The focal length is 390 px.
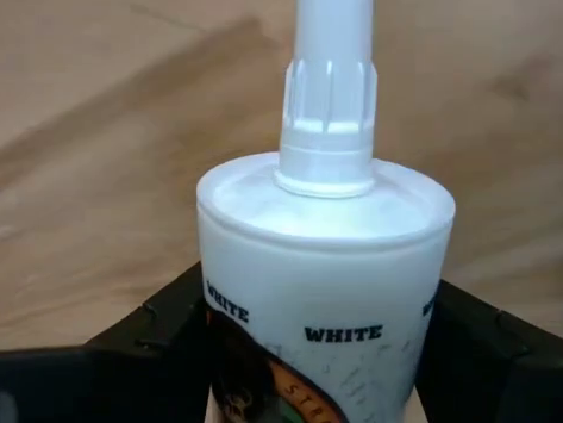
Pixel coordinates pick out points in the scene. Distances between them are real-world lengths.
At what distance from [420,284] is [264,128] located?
5.2 cm

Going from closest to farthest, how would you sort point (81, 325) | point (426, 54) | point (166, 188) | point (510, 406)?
point (510, 406) → point (426, 54) → point (166, 188) → point (81, 325)

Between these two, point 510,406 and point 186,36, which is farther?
point 186,36

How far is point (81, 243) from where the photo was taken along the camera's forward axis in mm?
115

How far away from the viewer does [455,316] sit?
0.074m

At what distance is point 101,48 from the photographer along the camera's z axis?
0.091m

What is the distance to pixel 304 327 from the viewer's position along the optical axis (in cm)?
6.4

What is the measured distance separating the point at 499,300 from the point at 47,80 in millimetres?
134

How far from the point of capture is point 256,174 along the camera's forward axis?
7.8 centimetres

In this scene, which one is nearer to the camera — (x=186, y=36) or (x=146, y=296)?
(x=186, y=36)

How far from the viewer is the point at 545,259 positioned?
0.102 metres

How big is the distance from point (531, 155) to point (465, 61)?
0.028m

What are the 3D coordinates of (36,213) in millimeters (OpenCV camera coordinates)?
(-72, 1, 112)

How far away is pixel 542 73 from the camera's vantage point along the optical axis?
0.083m

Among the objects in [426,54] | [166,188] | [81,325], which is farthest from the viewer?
[81,325]

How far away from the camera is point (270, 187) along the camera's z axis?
7.2cm

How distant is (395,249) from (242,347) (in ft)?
0.108

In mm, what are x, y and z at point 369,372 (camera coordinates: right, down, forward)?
(16, 28, 68)

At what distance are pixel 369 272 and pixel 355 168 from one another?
0.019 meters

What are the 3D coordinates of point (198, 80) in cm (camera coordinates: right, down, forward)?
(-2.0, -3.1, 9.2)

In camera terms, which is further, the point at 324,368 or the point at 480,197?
the point at 480,197

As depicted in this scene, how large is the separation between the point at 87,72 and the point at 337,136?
66 millimetres

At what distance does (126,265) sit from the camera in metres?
0.117
